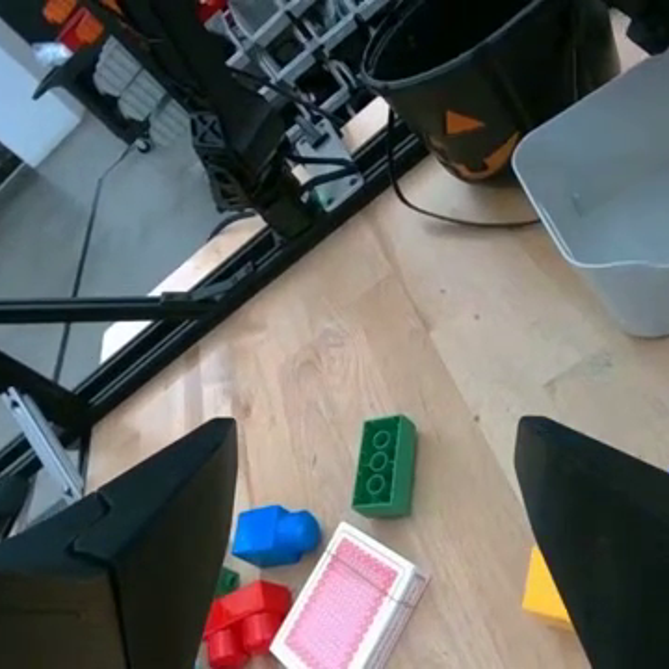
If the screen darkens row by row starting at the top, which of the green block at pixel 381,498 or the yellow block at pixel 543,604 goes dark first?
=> the green block
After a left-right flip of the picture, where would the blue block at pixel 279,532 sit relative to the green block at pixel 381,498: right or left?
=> right
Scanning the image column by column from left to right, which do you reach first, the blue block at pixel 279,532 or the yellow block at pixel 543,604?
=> the blue block
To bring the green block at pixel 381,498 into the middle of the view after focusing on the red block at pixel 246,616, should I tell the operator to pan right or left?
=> right
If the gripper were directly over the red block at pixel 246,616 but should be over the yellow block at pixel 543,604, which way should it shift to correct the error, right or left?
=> right
